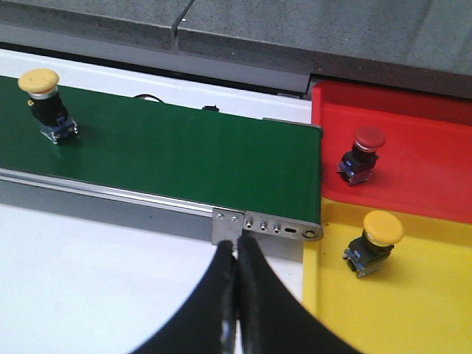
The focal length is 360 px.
How far from the camera would you say the red button at (369,136) is, in metres? Answer in JSON.
Answer: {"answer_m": 0.443}
How far the fingers are from the yellow button at (38,80), in metres? Answer in JSON.
Answer: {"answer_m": 0.344}
What move in the plane at right angles to the fingers makes the tool tip face the yellow tray at (410,306) head-on, in metres? Answer in JSON. Use signs: + is right and up.
Answer: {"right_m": 0.178, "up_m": -0.196}
Relative to my fingertips, how far to the side is the red button at (369,136), in metres? Answer in JSON. Count right as positive.
Answer: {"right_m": 0.160}
I need the approach-axis distance from the fingertips to the yellow tray at (410,306). (Unit: metres) Answer in JSON.
Answer: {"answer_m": 0.209}
